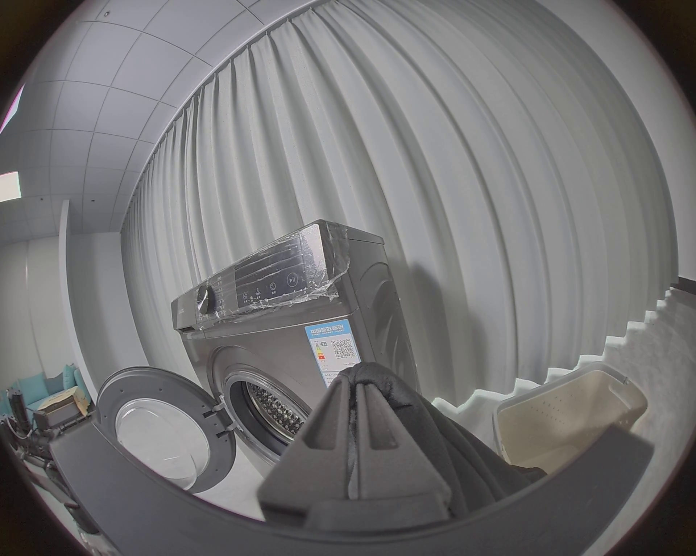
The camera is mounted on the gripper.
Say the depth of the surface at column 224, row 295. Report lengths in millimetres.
~314 mm
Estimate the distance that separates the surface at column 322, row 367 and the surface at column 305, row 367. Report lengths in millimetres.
~31 mm
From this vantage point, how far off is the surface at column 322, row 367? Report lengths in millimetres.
~260 mm
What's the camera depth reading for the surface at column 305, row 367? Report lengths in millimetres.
~272 mm
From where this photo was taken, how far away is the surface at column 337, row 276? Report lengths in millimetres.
~230 mm
